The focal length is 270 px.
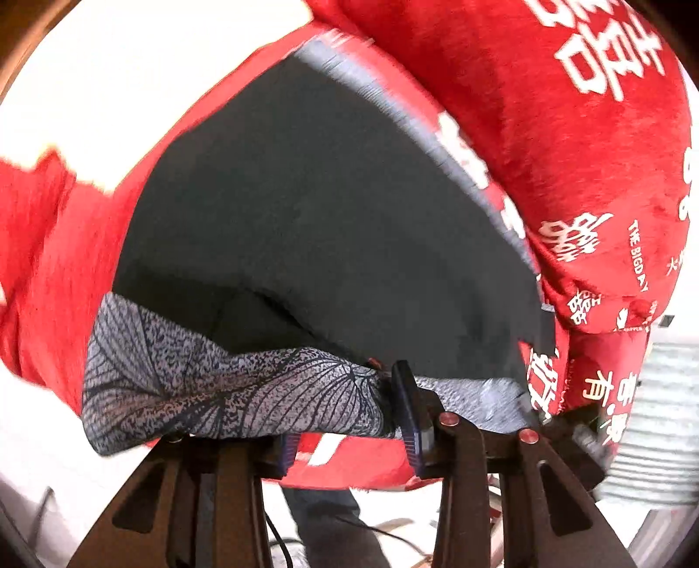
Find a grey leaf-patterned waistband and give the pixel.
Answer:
(219,393)

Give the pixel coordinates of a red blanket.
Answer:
(568,131)

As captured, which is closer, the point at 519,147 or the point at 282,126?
the point at 282,126

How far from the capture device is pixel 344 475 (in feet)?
0.766

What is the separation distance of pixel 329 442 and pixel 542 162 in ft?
1.535

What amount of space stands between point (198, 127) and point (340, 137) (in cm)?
11.9

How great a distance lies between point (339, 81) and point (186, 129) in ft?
0.512

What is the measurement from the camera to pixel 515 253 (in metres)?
0.405

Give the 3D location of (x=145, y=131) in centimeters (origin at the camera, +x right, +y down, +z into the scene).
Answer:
(-14.2, -11.5, 11.9)

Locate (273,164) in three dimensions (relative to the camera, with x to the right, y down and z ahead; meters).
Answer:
(-0.055, -0.095, 0.173)

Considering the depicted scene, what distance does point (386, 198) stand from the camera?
22.9cm

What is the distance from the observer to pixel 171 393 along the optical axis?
0.080 metres

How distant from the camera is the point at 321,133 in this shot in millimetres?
195

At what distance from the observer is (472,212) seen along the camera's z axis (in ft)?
1.033

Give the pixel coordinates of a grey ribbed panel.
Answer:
(655, 415)

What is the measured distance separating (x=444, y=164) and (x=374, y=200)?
0.142 metres

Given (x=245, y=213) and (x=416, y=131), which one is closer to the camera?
(x=245, y=213)

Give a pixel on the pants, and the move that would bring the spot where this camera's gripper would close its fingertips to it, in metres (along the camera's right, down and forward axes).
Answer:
[332, 227], offset (-0.012, -0.086, 0.065)

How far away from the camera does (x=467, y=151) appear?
0.351 metres

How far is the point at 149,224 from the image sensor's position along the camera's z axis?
0.130 m
